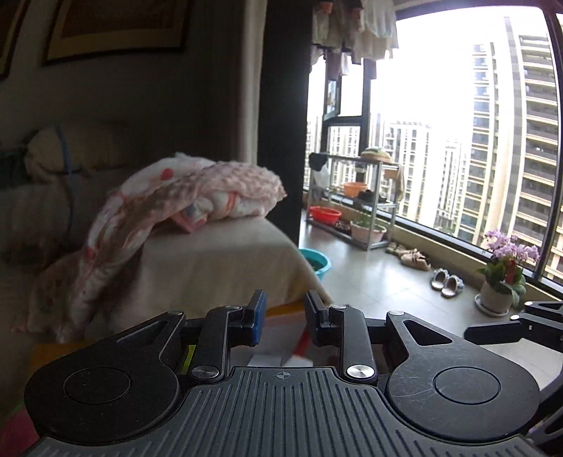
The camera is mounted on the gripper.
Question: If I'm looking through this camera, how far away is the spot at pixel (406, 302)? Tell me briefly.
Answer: Depth: 141.8 centimetres.

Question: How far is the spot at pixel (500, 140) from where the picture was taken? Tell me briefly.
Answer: About 141.4 centimetres from the camera.

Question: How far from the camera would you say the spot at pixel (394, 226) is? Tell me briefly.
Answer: Roughly 222.8 centimetres from the viewpoint.

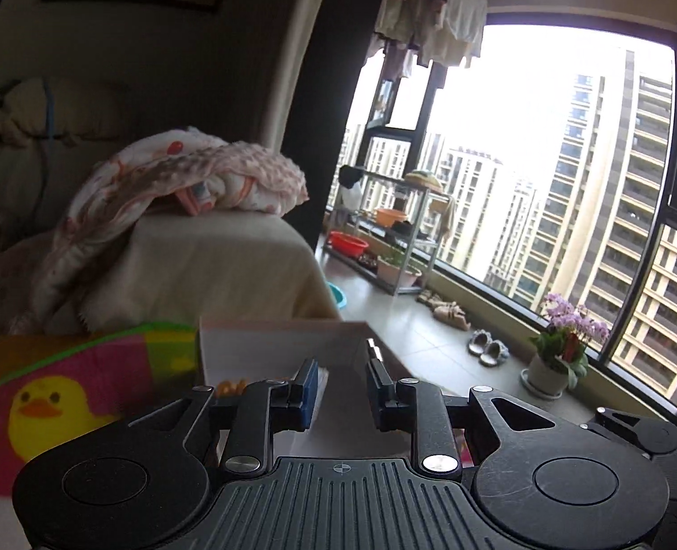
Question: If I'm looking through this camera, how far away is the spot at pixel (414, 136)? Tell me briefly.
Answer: Depth: 256.0 centimetres.

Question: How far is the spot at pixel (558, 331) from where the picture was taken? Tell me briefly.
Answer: About 140.4 centimetres from the camera.

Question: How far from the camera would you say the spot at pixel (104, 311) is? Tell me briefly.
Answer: Roughly 31.4 centimetres from the viewpoint.

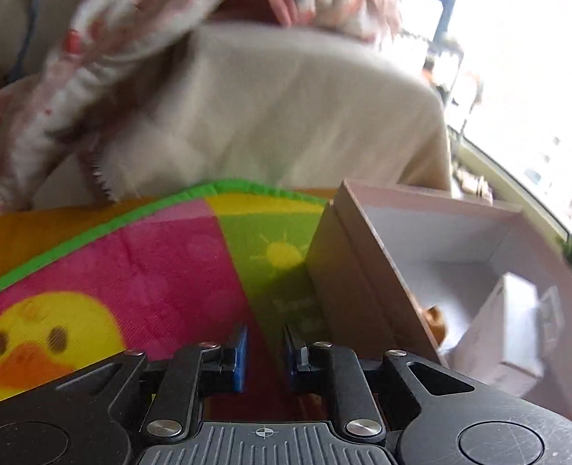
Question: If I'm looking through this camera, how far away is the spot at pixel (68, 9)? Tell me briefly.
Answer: Depth: 50.0 centimetres.

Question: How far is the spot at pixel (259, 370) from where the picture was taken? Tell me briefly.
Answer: About 15.9 centimetres from the camera.

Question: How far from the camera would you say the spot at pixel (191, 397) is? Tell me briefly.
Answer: Roughly 6.8 centimetres from the viewpoint.

